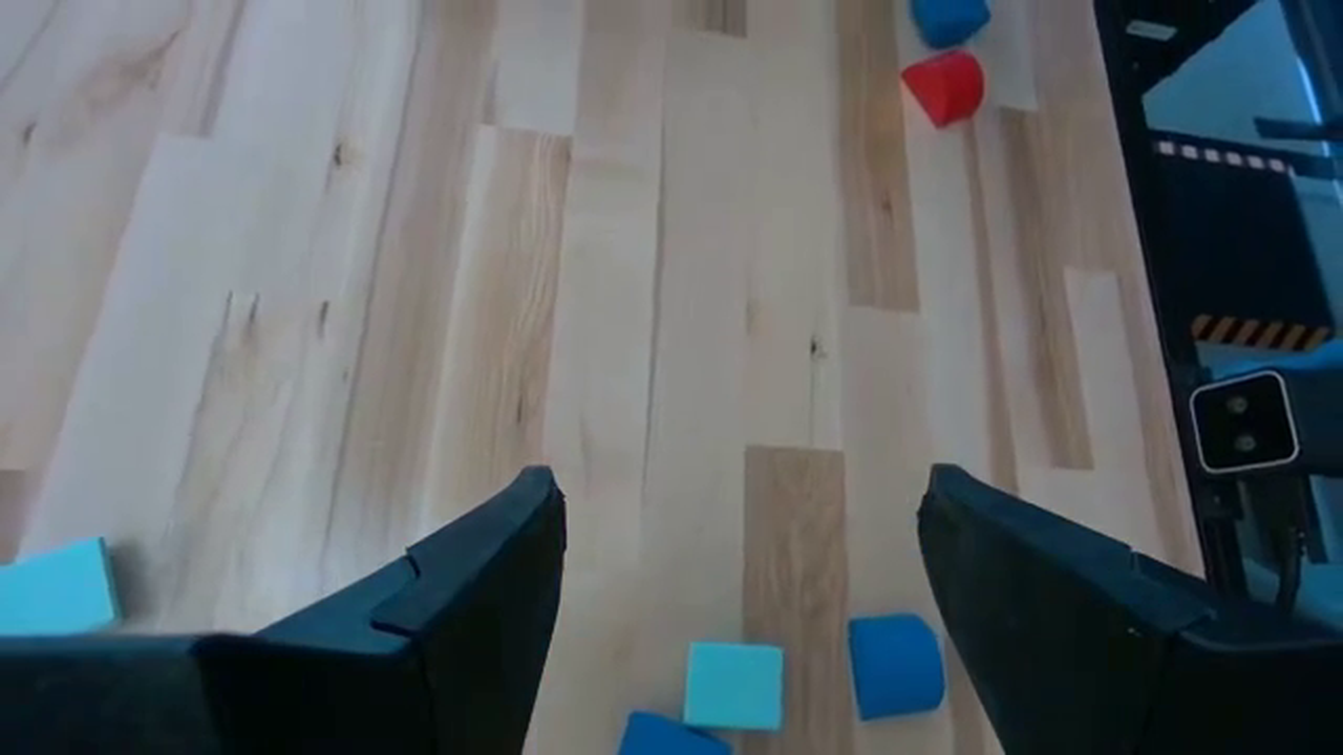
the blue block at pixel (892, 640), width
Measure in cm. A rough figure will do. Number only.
4

